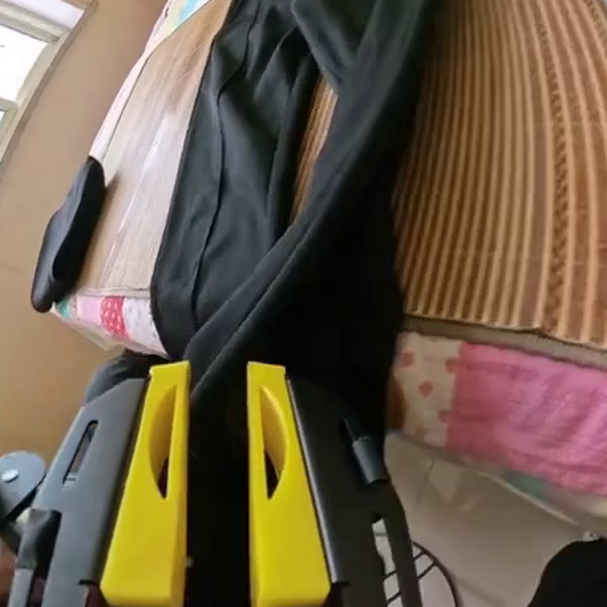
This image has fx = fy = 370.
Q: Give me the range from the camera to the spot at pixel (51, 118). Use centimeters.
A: 130.6 cm.
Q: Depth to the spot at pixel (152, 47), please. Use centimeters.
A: 104.7 cm.
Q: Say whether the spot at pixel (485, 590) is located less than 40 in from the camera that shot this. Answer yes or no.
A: Yes.
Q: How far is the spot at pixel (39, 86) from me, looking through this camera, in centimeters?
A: 124.9 cm.
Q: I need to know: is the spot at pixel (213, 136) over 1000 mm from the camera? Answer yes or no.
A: No.
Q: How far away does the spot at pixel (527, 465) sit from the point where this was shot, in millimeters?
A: 180 mm.
